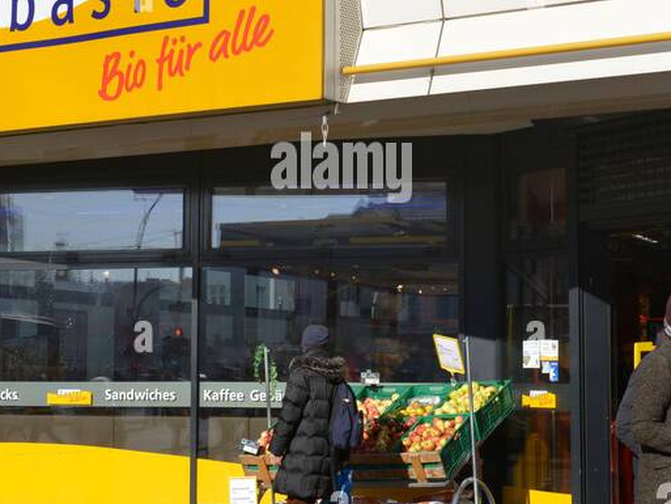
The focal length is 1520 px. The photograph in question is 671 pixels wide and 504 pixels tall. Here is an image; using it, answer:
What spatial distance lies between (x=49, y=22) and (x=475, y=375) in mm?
4665

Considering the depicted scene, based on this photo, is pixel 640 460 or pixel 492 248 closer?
pixel 640 460

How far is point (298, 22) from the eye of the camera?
11296 millimetres

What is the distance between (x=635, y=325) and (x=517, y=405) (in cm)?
119

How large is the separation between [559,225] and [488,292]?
86cm

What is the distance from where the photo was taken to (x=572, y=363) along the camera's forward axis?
12.1 meters

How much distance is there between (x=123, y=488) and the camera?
13.4m

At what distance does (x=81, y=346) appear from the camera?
13680 mm

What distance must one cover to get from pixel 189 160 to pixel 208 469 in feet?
8.94

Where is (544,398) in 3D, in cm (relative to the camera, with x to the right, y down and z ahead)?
(171, 119, 1238)

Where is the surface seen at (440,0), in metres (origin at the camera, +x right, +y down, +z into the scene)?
(0.77, -1.85, 11.16)

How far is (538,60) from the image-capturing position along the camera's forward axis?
1059cm

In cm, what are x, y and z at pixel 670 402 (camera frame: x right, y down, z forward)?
(154, 69, 699)

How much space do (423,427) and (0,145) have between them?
179 inches

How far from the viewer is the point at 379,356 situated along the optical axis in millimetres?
12944

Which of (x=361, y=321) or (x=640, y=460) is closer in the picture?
(x=640, y=460)

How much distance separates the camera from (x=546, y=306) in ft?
40.8

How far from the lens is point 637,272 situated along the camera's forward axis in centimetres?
1275

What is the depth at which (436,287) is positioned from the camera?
1289cm

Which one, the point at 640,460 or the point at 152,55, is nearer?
the point at 640,460

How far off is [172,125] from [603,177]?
11.6 ft
